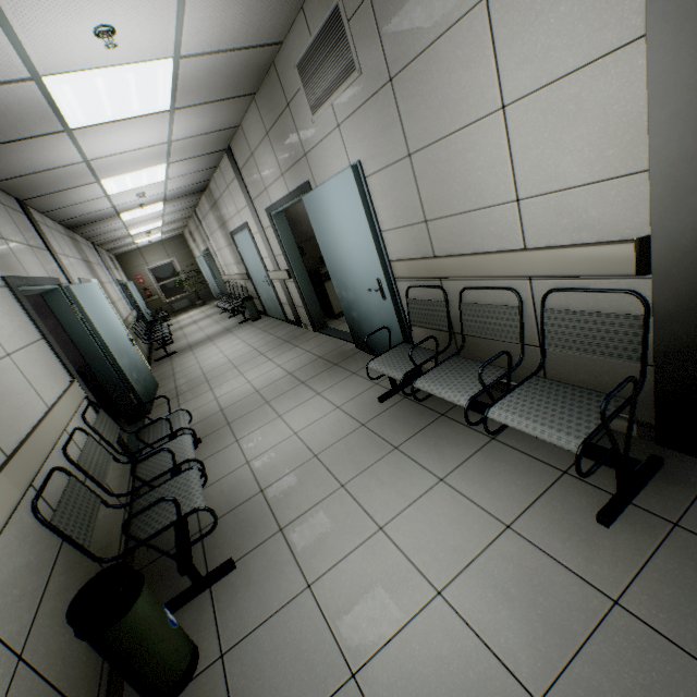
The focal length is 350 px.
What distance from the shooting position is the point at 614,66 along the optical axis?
1.44m

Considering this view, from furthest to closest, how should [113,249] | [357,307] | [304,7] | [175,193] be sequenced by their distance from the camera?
[113,249], [175,193], [357,307], [304,7]

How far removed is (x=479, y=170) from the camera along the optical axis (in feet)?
7.09

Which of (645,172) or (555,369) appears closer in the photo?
(645,172)

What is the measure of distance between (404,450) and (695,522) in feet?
5.13

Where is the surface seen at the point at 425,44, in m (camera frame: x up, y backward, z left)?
(1.82, -2.08, -0.46)

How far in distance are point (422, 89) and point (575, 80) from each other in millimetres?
983

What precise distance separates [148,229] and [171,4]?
1050cm

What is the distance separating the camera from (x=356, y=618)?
168cm

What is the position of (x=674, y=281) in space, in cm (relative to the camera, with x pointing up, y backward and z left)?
(30, -157, -147)

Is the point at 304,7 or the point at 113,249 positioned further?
the point at 113,249

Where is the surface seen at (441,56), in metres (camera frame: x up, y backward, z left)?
(1.71, -2.03, -0.54)

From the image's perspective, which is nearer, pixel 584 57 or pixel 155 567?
pixel 584 57

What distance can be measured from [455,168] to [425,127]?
360 millimetres

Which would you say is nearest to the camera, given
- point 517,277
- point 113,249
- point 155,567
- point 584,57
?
point 584,57

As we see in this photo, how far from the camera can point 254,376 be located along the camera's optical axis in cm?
525

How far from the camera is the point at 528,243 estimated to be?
2107 mm

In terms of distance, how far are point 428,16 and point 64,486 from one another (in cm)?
358

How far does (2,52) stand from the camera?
216 cm

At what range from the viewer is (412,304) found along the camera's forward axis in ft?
10.5

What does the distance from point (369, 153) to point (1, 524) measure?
3257 millimetres

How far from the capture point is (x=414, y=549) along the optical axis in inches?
74.6

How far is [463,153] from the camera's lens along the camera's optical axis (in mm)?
2199
